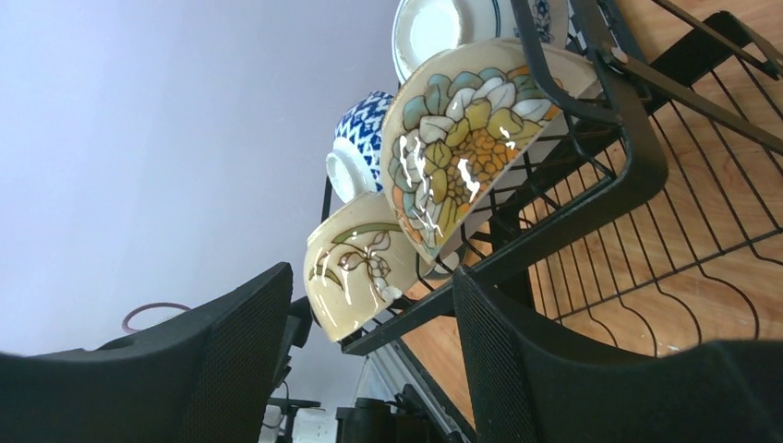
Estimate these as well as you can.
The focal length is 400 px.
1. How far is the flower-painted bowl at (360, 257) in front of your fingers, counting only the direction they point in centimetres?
Approximately 5 cm
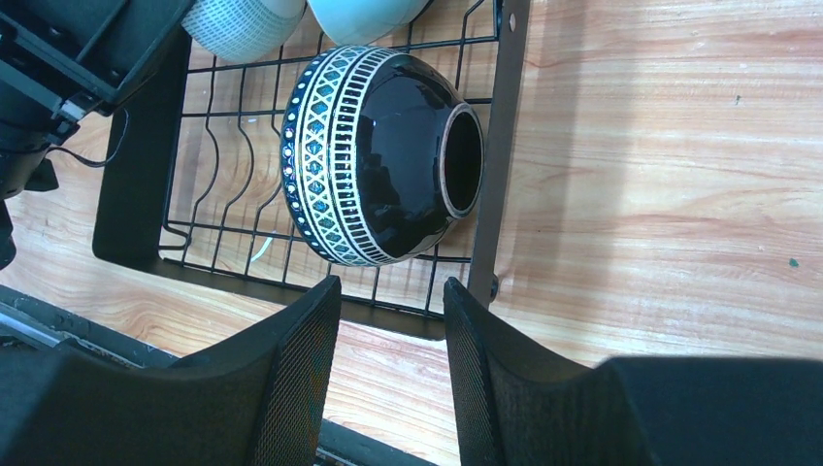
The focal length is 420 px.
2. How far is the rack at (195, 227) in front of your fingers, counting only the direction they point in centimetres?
Approximately 16 cm
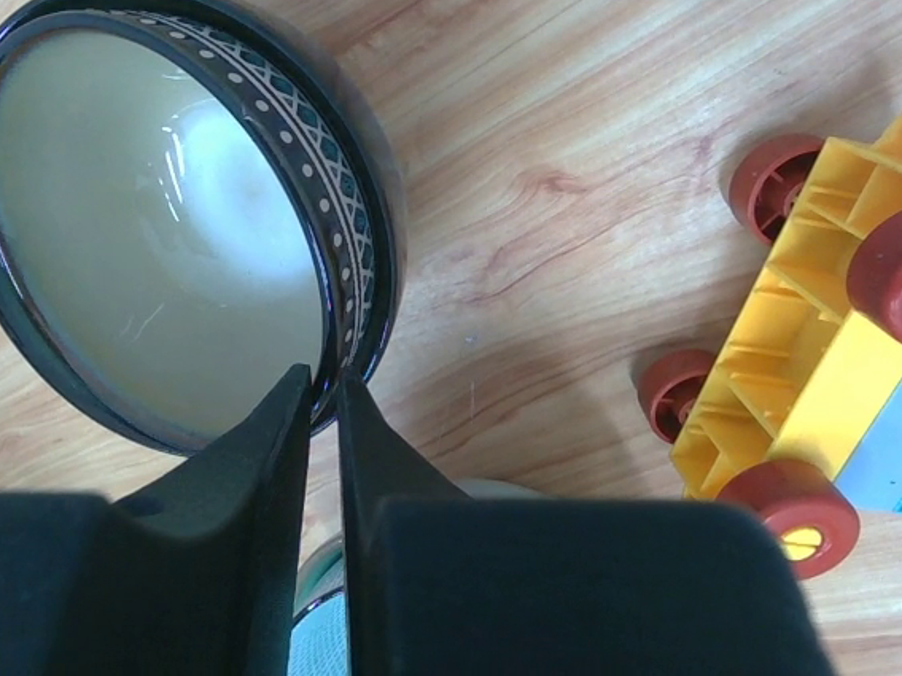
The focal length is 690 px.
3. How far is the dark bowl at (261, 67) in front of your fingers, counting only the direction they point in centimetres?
Approximately 4 cm
